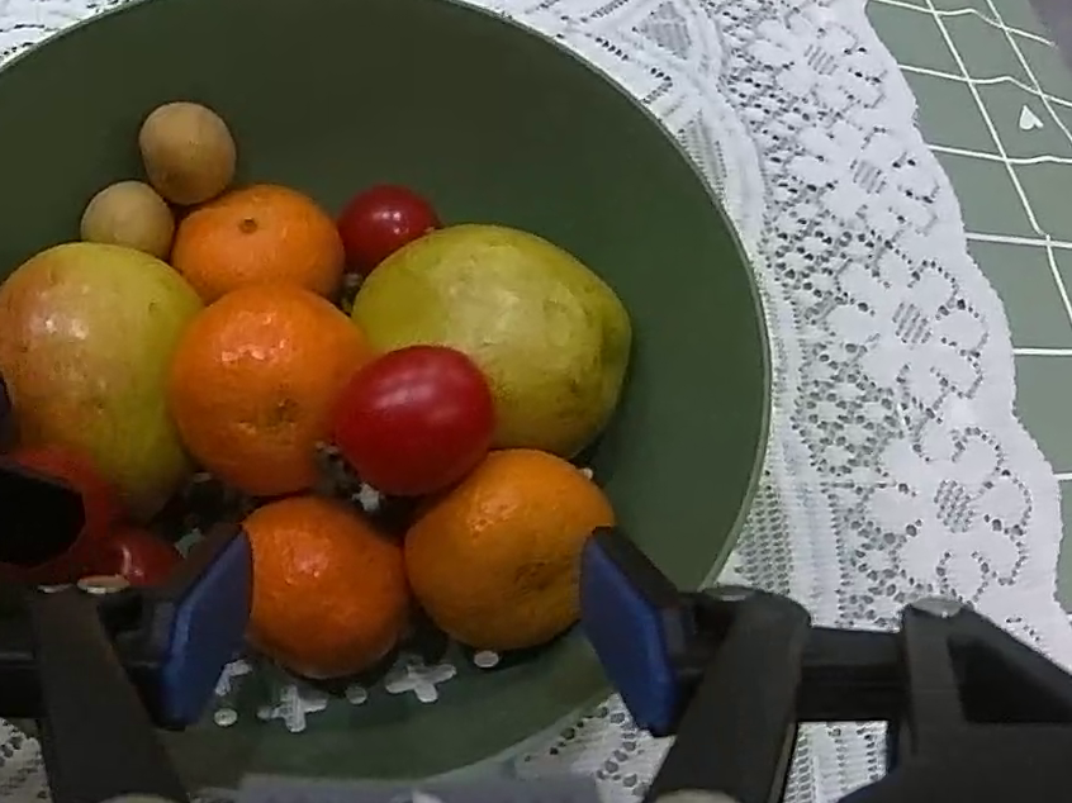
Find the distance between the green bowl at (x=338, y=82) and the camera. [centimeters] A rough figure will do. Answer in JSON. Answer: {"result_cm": 25}
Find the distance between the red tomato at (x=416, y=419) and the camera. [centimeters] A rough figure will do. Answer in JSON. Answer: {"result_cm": 18}
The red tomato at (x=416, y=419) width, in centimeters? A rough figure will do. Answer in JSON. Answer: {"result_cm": 3}
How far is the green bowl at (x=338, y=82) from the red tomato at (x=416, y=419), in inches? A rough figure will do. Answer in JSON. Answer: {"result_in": 4}
